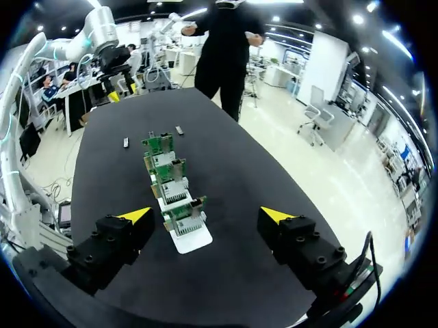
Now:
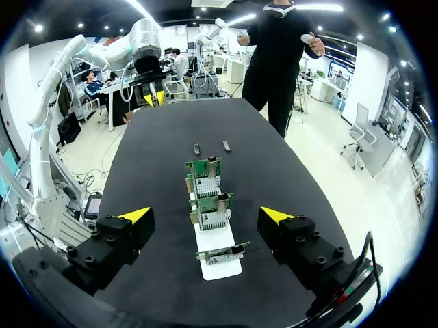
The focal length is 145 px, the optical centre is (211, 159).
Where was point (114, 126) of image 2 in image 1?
[72, 130]
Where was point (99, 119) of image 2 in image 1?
[57, 126]
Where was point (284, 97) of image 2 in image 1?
[236, 84]
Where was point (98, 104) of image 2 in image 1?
[54, 110]
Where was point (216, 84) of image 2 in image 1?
[168, 77]
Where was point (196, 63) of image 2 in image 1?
[148, 59]
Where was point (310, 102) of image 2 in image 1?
[263, 88]
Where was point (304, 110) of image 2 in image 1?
[258, 95]
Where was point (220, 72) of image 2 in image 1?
[172, 66]
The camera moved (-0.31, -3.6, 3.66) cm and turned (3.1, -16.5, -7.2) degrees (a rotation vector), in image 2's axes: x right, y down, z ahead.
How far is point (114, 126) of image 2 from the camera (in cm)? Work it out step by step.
Match in image 1: (72, 130)
Lens distortion: too large to triangulate
Depth ~ 215.1 cm
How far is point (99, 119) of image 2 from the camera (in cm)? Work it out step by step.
Match in image 1: (57, 126)
Lens distortion: too large to triangulate
Depth ~ 245.3 cm
